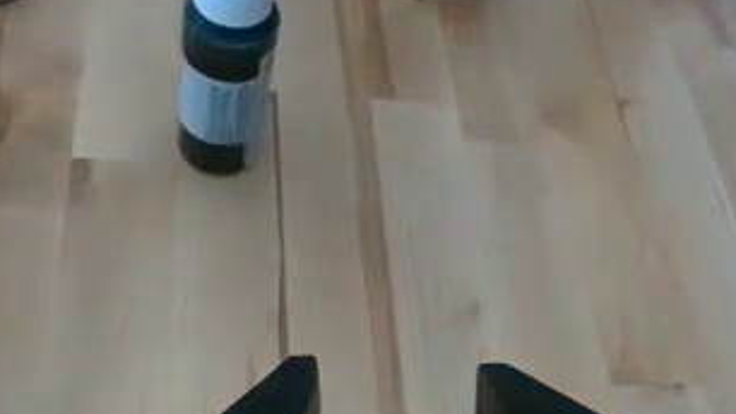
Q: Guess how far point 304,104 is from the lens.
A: 0.363 metres
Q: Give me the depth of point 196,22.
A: 0.273 metres
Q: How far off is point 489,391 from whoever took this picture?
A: 0.099 metres
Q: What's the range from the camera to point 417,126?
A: 0.372 metres
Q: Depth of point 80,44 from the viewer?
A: 0.352 metres
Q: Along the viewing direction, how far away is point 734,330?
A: 0.347 metres
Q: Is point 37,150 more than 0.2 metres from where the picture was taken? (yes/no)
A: Yes
